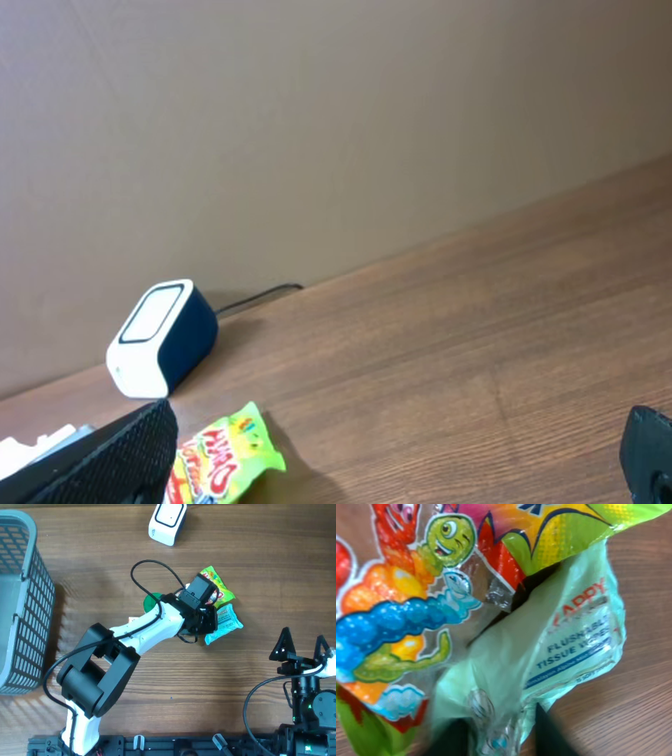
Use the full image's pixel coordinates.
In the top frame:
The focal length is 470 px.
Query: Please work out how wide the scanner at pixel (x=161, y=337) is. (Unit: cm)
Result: 14 centimeters
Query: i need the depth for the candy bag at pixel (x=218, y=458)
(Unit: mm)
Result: 346 millimeters
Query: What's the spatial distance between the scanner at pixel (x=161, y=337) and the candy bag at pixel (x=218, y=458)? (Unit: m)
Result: 0.21 meters
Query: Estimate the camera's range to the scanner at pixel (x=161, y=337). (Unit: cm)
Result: 51 centimeters
